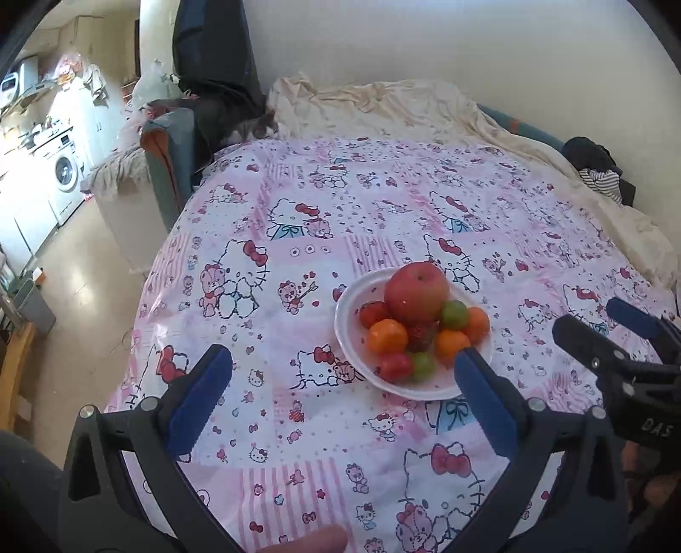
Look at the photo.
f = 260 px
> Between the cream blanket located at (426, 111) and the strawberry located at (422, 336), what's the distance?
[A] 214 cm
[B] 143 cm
B
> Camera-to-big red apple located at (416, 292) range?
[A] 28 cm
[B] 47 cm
A
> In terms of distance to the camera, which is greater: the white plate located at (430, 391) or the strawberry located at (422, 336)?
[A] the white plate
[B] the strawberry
B
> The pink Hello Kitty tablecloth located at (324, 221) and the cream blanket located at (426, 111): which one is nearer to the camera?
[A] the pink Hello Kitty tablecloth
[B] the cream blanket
A
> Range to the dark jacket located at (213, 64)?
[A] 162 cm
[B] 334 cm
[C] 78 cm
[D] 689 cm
C
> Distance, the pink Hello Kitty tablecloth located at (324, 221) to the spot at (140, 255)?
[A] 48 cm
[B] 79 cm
B
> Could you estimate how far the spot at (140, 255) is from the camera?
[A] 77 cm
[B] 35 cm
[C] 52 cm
A
